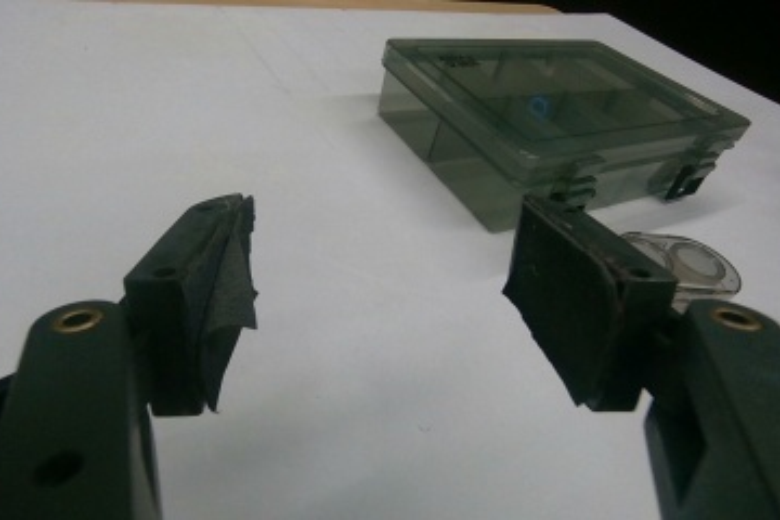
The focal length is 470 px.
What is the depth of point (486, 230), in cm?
24.6
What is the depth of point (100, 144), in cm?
23.6
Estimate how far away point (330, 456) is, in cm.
14.8
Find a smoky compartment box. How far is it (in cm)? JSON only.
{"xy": [646, 141], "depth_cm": 24.8}
